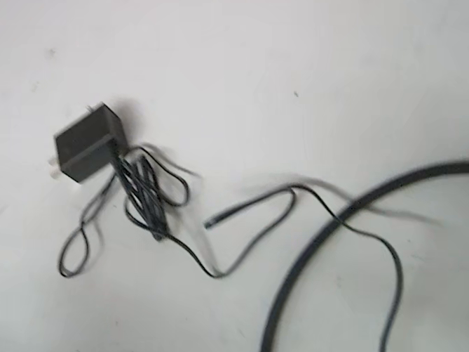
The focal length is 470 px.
[request] To grasp the small adapter, what opening width is needed? Tell me briefly.
[reply] About 3.9 centimeters across.
[request] Check the length of the small adapter. Tell me briefly.
[reply] 5.5 centimeters or so.
